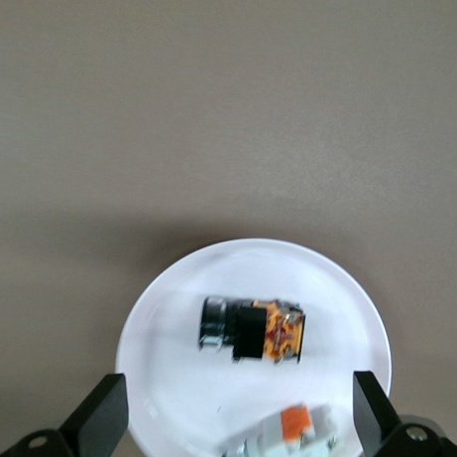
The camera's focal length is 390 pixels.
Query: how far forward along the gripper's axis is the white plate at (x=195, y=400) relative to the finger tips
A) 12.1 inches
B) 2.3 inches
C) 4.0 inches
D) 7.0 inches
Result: C
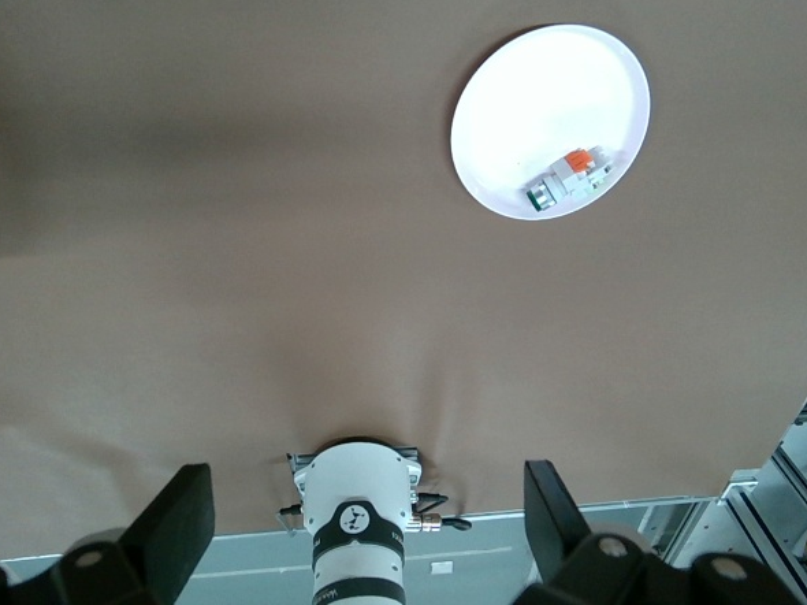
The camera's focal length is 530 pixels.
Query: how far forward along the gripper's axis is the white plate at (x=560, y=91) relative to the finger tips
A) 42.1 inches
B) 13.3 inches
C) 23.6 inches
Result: B
